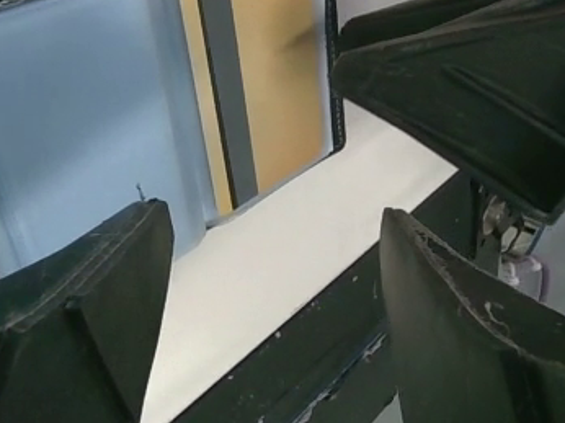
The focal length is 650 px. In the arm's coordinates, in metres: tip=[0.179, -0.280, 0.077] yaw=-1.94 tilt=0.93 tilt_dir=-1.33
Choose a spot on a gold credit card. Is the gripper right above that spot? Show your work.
Gold credit card: pixel (250, 23)
Where the gripper would land: (112, 138)
Gap right in the picture ≈ 0.054 m
Gap up in the picture ≈ 0.025 m
Picture right, in the arm's axes = (cos(yaw), sin(yaw)) = (cos(-1.94), sin(-1.94)) = (-0.361, -0.933)
Picture up, in the arm's axes = (-sin(yaw), cos(yaw)) = (0.933, -0.361)
Move = gap right · picture right + gap up · picture up = 0.054 · (-0.361, -0.933) + 0.025 · (0.933, -0.361) = (0.004, -0.059) m
New position = tip + move = (0.179, -0.280) + (0.004, -0.059) = (0.183, -0.339) m
Length of the move = √(0.004² + (-0.059)²) = 0.059 m
Lined up (within 0.02 m)? 0.059 ≥ 0.02, so no
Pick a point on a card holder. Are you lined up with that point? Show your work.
Card holder: pixel (51, 82)
Where the gripper would land: (112, 138)
Gap right in the picture ≈ -0.016 m
Gap up in the picture ≈ 0.020 m
Picture right, in the arm's axes = (cos(yaw), sin(yaw)) = (cos(-1.94), sin(-1.94)) = (-0.361, -0.933)
Picture up, in the arm's axes = (-sin(yaw), cos(yaw)) = (0.933, -0.361)
Move = gap right · picture right + gap up · picture up = -0.016 · (-0.361, -0.933) + 0.020 · (0.933, -0.361) = (0.024, 0.008) m
New position = tip + move = (0.179, -0.280) + (0.024, 0.008) = (0.203, -0.272) m
Length of the move = √(0.024² + 0.008²) = 0.025 m
Lined up (within 0.02 m)? 0.025 ≥ 0.02, so no
